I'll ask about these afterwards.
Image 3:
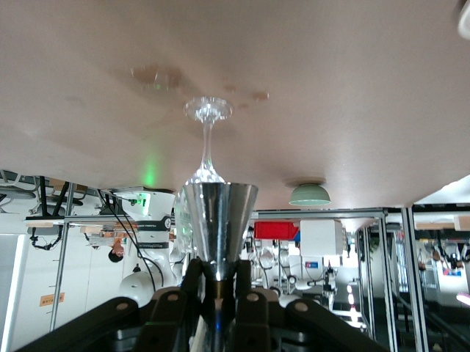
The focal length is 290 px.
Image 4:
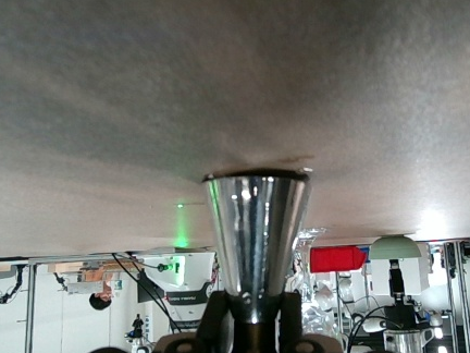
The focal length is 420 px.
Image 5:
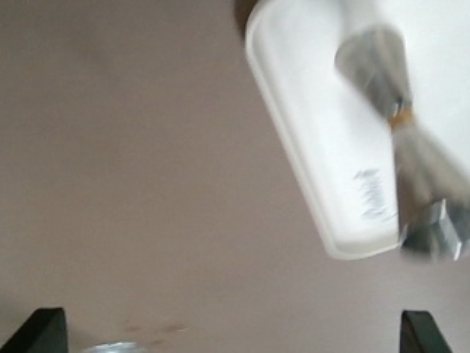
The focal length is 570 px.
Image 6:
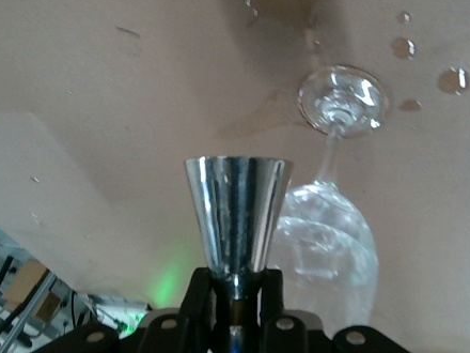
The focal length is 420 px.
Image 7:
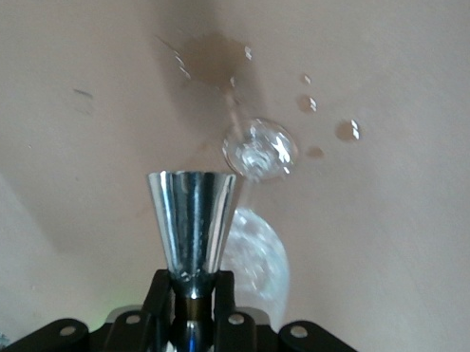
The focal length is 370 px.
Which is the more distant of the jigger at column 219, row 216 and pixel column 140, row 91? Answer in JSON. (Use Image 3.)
{"estimate": "pixel column 140, row 91"}
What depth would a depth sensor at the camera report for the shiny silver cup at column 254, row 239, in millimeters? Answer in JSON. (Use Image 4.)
{"estimate_mm": 134}
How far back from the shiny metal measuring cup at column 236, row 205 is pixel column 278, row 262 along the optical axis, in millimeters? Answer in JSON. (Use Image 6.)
{"estimate_mm": 90}
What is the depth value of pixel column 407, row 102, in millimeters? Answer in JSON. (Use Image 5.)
{"estimate_mm": 297}
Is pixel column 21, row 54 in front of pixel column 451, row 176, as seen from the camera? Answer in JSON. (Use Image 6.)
{"estimate": false}
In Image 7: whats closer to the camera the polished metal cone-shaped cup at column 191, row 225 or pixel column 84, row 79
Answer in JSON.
{"estimate": "polished metal cone-shaped cup at column 191, row 225"}
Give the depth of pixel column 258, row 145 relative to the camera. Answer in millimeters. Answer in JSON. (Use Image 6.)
{"estimate_mm": 383}
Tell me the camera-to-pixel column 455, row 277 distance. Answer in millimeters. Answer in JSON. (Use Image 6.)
{"estimate_mm": 447}
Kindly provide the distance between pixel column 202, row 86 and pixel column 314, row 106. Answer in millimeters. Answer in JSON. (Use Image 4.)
{"estimate_mm": 23}
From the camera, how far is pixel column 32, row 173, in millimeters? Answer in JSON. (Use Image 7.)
{"estimate_mm": 429}
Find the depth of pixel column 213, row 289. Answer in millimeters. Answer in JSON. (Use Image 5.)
{"estimate_mm": 530}
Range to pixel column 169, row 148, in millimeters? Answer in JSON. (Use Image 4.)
{"estimate_mm": 110}
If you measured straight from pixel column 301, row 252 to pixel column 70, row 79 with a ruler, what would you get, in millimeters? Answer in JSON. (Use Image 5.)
{"estimate_mm": 278}
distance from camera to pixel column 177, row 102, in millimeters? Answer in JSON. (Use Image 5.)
{"estimate_mm": 318}
